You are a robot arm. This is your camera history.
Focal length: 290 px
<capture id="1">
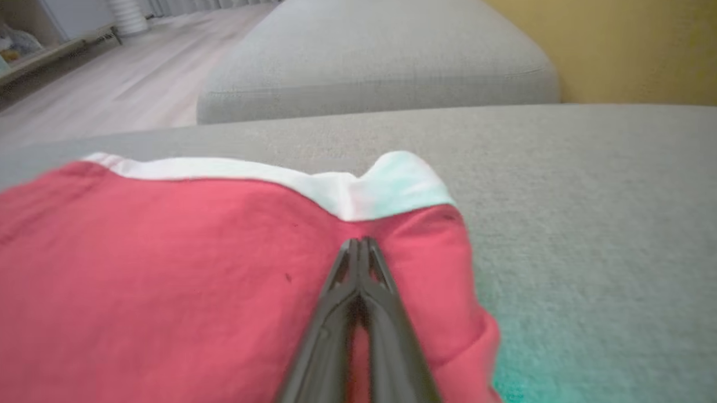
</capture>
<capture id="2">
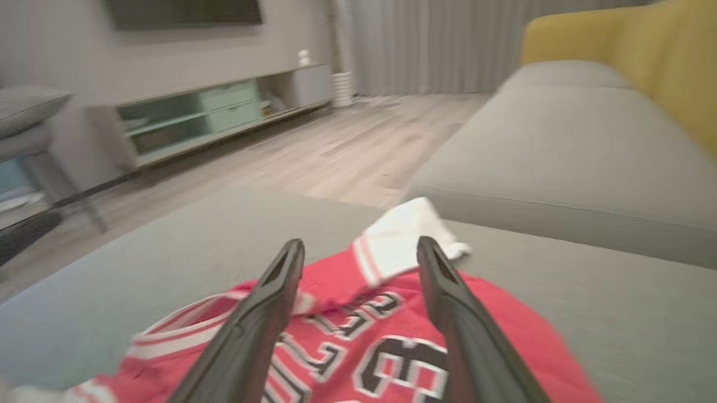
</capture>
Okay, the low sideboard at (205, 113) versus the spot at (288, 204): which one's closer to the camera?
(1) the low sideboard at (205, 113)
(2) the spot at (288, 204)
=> 2
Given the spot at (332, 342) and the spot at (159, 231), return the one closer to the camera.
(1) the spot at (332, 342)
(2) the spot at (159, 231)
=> 1
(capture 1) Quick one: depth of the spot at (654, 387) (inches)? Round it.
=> 3 inches
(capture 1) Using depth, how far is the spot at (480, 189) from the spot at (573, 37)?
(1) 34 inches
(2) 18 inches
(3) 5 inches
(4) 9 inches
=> 2
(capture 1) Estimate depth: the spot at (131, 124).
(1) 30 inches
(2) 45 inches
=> 2
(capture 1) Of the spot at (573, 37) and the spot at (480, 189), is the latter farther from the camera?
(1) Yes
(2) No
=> 2
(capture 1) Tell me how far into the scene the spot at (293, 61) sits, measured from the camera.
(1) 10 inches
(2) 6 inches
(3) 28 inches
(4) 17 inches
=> 4
